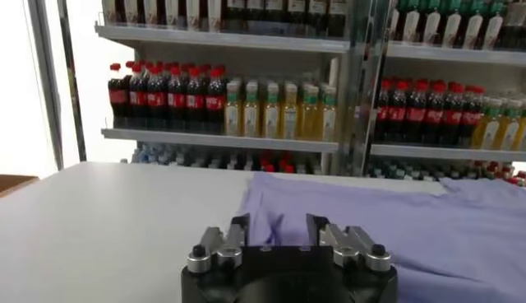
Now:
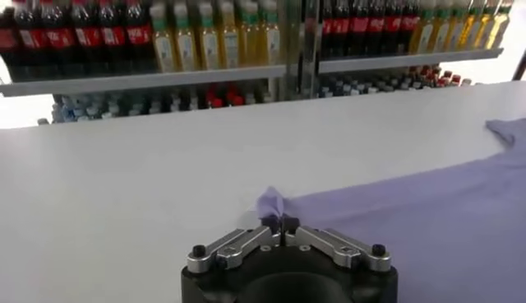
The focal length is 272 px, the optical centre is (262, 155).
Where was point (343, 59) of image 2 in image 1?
[397, 144]
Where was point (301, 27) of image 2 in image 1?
[356, 111]
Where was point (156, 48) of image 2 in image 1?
[225, 115]
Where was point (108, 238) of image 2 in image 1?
[145, 255]
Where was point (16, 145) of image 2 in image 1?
[102, 172]
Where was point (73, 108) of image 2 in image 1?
[149, 154]
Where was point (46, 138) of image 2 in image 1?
[123, 171]
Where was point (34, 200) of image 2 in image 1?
[102, 215]
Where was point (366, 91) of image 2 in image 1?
[421, 179]
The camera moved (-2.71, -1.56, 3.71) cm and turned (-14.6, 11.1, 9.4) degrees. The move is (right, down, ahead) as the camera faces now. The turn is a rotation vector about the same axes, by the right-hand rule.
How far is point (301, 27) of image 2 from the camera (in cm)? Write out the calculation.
Same point in image 1: (356, 111)
Lens distortion: small
Without the rotation = (356, 111) rotated by (14.6, -11.1, -9.4) degrees = (291, 28)
Shift in x = 291 - 301 = -10 px
Pixels from centre = 291 - 262 = 29 px
Depth = (focal length * move right - pixels from centre * move ahead) / shift = (272 * (-2.71) - 29 * 3.71) / (-10) = (-737.12 - 107.59) / (-10) = -844.71 / (-10) = 84.5 cm
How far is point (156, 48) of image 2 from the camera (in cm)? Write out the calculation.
Same point in image 1: (225, 115)
Lens distortion: small
Without the rotation = (225, 115) rotated by (14.6, -11.1, -9.4) degrees = (151, 48)
Shift in x = 151 - 156 = -5 px, too small to triangulate
Estimated depth ≈ 86.5 cm
